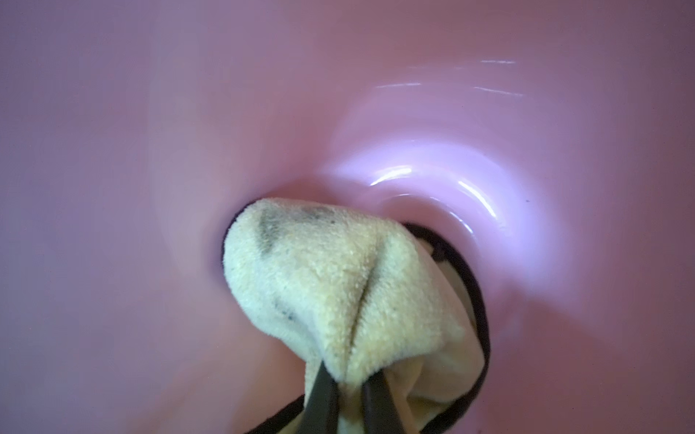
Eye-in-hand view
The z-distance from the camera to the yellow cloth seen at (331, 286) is 9.4 centimetres.
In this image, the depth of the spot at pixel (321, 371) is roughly 8.2 centimetres.
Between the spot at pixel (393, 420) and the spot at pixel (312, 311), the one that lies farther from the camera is the spot at pixel (312, 311).
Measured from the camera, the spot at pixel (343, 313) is 8.7 centimetres away.
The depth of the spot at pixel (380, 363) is 8.0 centimetres.
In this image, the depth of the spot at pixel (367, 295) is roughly 9.4 centimetres.
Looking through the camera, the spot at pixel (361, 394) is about 7.8 centimetres away.
